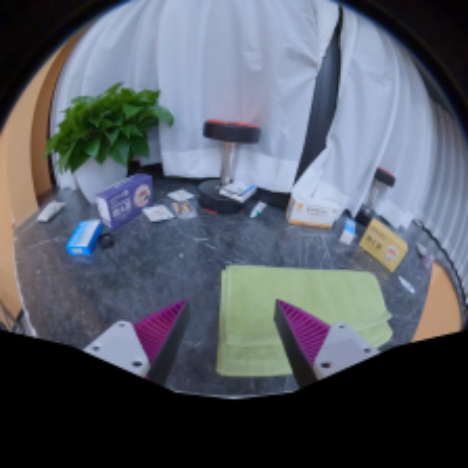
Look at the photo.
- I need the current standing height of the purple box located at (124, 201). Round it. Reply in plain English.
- I'd say 9 cm.
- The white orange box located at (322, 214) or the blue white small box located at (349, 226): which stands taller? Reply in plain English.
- The white orange box is taller.
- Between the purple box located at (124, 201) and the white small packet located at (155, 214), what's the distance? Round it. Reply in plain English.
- Around 10 cm.
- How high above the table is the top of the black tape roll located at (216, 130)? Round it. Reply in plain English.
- Its top is 25 cm up.
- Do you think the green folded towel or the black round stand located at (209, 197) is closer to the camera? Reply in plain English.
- The green folded towel, by the look of it.
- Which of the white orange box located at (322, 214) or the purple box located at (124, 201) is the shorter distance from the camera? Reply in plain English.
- The purple box is nearer the lens.
